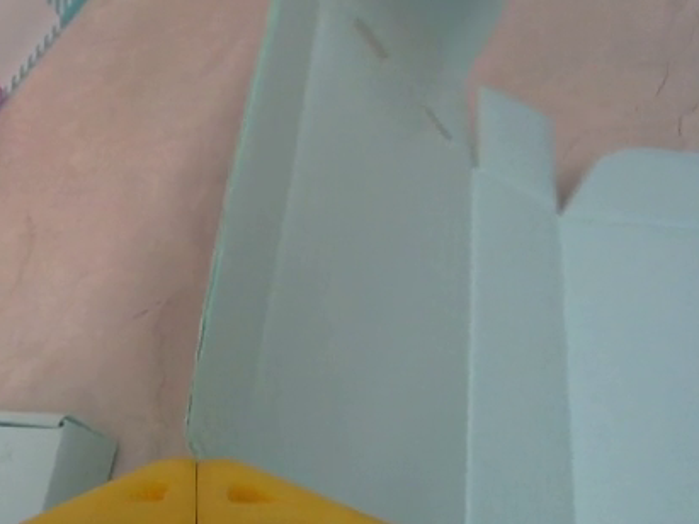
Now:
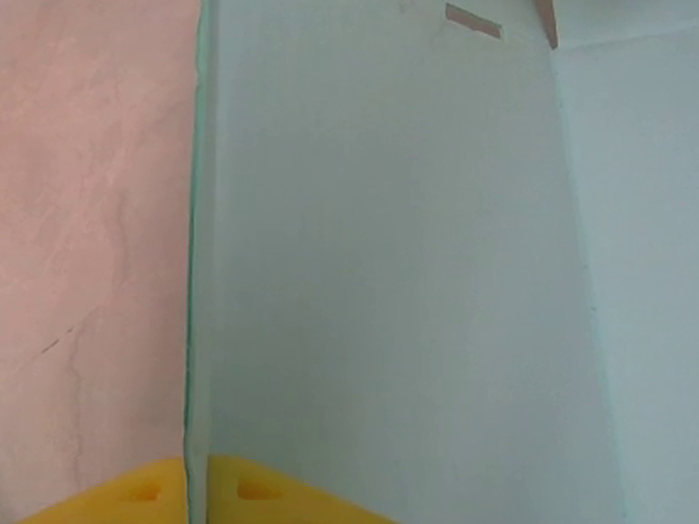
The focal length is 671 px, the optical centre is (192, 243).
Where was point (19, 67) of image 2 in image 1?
[117, 115]
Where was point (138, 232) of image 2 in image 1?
[215, 241]
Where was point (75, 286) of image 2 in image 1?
[162, 275]
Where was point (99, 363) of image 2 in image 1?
[180, 327]
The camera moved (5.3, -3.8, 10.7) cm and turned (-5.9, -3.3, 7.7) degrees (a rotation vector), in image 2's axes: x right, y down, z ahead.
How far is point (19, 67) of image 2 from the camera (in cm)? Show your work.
Match in image 1: (117, 115)
Lens distortion: small
Corrected for the turn = (117, 115) rotated by (5.9, 3.3, -7.7) degrees = (133, 52)
Parallax in x = 133 - 19 = 114 px
Pixels from centre = 133 - 192 = -59 px
Depth = (focal length * move right - pixels from centre * move ahead) / parallax = (671 * 5.3 - (-59) * 10.7) / 114 = (3556.3 - (-631.3)) / 114 = 4187.6 / 114 = 36.7 cm
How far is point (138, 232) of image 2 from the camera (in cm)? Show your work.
Match in image 1: (215, 241)
Lens distortion: small
Corrected for the turn = (215, 241) rotated by (5.9, 3.3, -7.7) degrees = (249, 166)
Parallax in x = 249 - 138 = 111 px
Pixels from centre = 249 - 192 = 57 px
Depth = (focal length * move right - pixels from centre * move ahead) / parallax = (671 * 5.3 - 57 * 10.7) / 111 = (3556.3 - 609.9) / 111 = 2946.4 / 111 = 26.5 cm
